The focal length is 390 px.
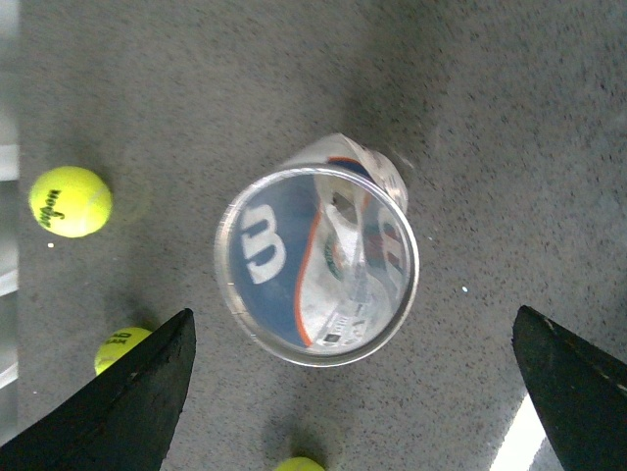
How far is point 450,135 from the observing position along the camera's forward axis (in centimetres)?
31.1

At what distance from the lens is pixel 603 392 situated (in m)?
0.07

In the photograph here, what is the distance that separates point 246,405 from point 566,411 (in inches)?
15.44

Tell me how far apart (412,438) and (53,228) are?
0.40 metres

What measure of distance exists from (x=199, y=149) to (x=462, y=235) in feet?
0.83

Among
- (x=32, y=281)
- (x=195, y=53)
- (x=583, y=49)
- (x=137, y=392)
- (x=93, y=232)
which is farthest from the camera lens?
(x=32, y=281)

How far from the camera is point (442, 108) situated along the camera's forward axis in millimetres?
309

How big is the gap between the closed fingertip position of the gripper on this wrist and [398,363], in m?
0.29

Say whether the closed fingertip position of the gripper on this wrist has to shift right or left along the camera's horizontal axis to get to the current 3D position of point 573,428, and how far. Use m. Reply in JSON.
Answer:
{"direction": "right", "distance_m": 0.045}

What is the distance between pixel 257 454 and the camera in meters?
0.43

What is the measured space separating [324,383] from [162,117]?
30.7 centimetres

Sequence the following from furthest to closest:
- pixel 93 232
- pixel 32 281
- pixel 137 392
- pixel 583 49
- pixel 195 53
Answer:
pixel 32 281 → pixel 93 232 → pixel 195 53 → pixel 583 49 → pixel 137 392

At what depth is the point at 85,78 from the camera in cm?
39.7

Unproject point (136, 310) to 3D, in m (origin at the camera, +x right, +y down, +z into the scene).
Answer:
(-0.200, 0.079, 0.442)

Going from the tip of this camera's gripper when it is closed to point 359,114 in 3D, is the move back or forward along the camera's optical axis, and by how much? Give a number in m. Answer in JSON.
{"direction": "forward", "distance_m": 0.225}

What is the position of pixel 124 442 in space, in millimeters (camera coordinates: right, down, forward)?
(-34, 36, 70)

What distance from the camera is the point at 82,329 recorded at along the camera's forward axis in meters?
0.47

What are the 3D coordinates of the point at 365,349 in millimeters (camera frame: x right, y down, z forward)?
(21, 44, 159)

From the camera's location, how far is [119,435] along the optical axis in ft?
0.22

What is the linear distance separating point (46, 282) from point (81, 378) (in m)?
0.13

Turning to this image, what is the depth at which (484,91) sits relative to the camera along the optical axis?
298mm

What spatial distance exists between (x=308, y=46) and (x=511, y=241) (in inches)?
9.15

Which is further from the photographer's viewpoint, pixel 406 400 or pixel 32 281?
pixel 32 281

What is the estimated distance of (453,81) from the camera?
302 mm

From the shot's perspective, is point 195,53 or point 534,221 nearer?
point 534,221

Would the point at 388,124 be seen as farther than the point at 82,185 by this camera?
No

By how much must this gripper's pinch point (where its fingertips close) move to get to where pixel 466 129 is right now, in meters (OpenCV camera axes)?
(0.112, -0.110, 0.205)
